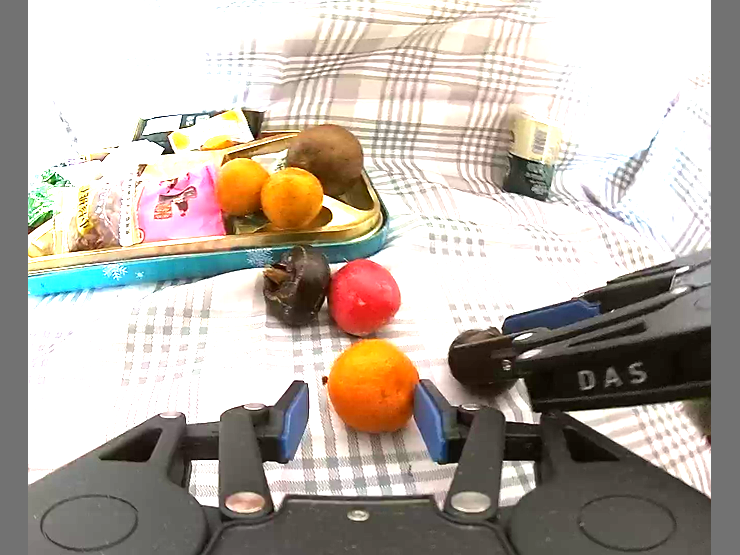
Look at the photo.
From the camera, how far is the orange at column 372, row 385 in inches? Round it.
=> About 6 inches
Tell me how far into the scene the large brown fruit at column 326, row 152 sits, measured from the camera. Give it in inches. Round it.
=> About 11 inches
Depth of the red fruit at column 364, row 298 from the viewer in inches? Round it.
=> About 8 inches
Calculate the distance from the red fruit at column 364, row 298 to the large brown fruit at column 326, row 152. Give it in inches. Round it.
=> About 5 inches
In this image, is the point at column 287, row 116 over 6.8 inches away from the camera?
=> Yes
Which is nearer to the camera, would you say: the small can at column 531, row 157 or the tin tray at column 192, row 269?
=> The tin tray
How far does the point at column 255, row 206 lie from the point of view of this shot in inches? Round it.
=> About 9 inches
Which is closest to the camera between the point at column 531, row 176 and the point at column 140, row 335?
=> The point at column 140, row 335
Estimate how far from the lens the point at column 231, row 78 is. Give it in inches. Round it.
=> About 13 inches
